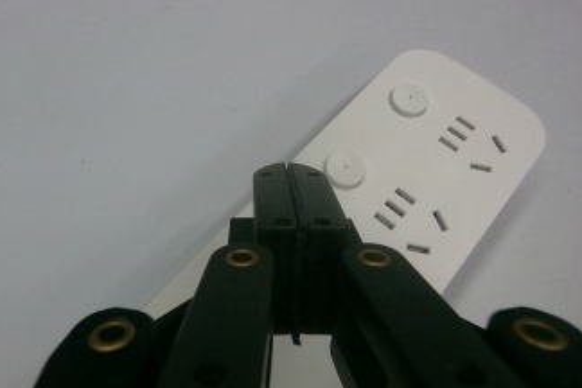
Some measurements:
<question>Which way should the camera pan to push the power strip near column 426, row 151 out of the frame as quickly as possible: left or right?</question>
<answer>Left.</answer>
<question>For the shortest reach from an image edge to the power strip, should the arm enter from the right or left edge?</question>
<answer>Right.</answer>
